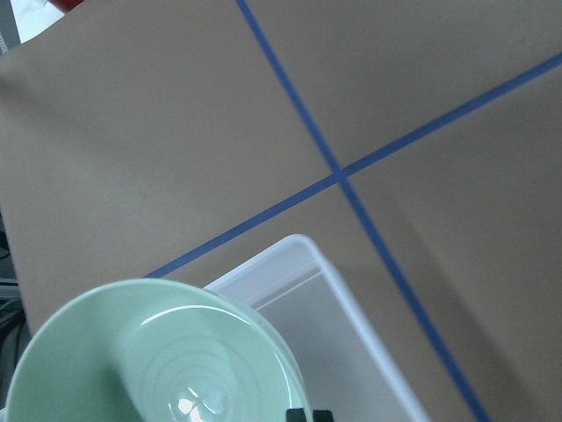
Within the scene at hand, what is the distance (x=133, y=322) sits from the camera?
20.8 cm

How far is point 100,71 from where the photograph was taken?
0.516m

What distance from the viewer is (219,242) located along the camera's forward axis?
418 millimetres

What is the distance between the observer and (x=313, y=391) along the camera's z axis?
0.360m

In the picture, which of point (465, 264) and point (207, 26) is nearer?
point (465, 264)

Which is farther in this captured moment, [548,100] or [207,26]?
[207,26]

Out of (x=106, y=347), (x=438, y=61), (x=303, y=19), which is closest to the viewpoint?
(x=106, y=347)

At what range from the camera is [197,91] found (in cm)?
46.8

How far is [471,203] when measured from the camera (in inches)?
14.11

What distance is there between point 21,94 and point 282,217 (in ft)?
1.356

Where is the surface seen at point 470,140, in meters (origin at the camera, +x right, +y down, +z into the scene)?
(0.171, -0.066, 0.371)

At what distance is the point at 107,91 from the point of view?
1.658 feet

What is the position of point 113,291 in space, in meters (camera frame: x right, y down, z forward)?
(-0.080, 0.037, 0.195)

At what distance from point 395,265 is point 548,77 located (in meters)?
0.217

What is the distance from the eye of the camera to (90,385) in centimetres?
20.4

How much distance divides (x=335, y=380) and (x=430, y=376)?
0.079 metres

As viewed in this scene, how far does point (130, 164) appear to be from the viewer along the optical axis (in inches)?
18.55

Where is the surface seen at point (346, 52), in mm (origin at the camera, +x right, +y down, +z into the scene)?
(68, -168, 425)

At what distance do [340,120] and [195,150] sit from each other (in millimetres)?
161

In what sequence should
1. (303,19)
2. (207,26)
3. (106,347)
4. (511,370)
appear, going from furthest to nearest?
1. (207,26)
2. (303,19)
3. (511,370)
4. (106,347)

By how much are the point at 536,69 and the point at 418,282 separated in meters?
0.221

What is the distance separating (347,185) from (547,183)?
169 millimetres

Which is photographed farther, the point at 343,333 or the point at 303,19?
the point at 303,19
